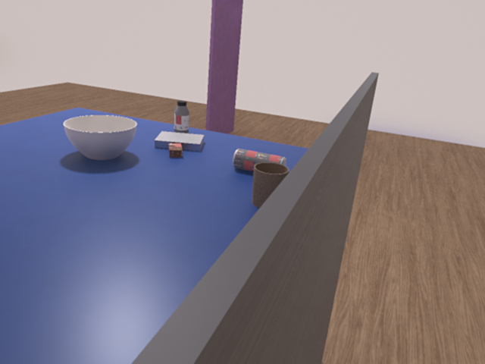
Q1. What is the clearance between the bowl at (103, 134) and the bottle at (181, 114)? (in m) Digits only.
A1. 0.219

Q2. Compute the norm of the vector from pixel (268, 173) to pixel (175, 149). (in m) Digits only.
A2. 0.338

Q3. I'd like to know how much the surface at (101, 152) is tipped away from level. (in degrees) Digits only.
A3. 54

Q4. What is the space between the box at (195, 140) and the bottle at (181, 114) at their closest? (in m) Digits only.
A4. 0.062

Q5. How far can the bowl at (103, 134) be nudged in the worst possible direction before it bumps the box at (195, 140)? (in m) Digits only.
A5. 0.079

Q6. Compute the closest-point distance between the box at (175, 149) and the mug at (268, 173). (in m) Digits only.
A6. 0.287

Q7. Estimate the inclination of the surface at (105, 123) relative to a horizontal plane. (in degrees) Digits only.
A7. 73

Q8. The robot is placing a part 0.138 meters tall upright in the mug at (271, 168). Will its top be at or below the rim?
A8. nope

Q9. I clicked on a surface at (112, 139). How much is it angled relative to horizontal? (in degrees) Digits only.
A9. 76

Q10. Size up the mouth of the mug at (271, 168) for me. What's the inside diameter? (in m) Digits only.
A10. 0.071

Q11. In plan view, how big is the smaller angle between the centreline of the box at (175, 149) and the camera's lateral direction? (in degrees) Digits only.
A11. 78

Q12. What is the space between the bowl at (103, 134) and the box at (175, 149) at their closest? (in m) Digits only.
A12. 0.100

